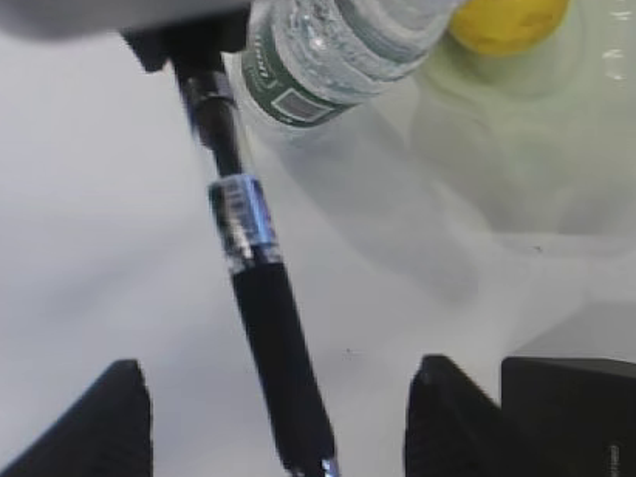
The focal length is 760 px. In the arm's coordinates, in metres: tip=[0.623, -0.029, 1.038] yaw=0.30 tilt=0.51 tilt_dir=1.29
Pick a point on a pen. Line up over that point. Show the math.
Pen: at (265, 295)
Going straight down, the gripper lands at: (110, 270)
Gap right in the image ≈ 0.011 m
Gap up in the image ≈ 0.009 m, ignoring height (the point only appears below the landing spot because of the viewpoint)
Image right, in the arm's axes = (cos(yaw), sin(yaw)) = (cos(0.30), sin(0.30)) = (0.955, 0.296)
Image up, in the arm's axes = (-sin(yaw), cos(yaw)) = (-0.296, 0.955)
Move = gap right × image right + gap up × image up = 0.011 × (0.955, 0.296) + 0.009 × (-0.296, 0.955) = (0.008, 0.012) m
New position = tip + move = (0.623, -0.029) + (0.008, 0.012) = (0.631, -0.017) m
Distance to move = √(0.008² + 0.012²) = 0.014 m
Lined up before the move (within 0.02 m)? 0.014 < 0.02, so yes
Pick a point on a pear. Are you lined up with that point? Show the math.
Pear: at (516, 3)
Going straight down, the gripper lands at: (110, 270)
Gap right in the image ≈ 0.195 m
Gap up in the image ≈ 0.130 m
Image right, in the arm's axes = (cos(yaw), sin(yaw)) = (cos(0.30), sin(0.30)) = (0.955, 0.296)
Image up, in the arm's axes = (-sin(yaw), cos(yaw)) = (-0.296, 0.955)
Move = gap right × image right + gap up × image up = 0.195 × (0.955, 0.296) + 0.130 × (-0.296, 0.955) = (0.148, 0.182) m
New position = tip + move = (0.623, -0.029) + (0.148, 0.182) = (0.771, 0.153) m
Distance to move = √(0.148² + 0.182²) = 0.235 m
Lined up (within 0.02 m)? 0.235 ≥ 0.02, so no
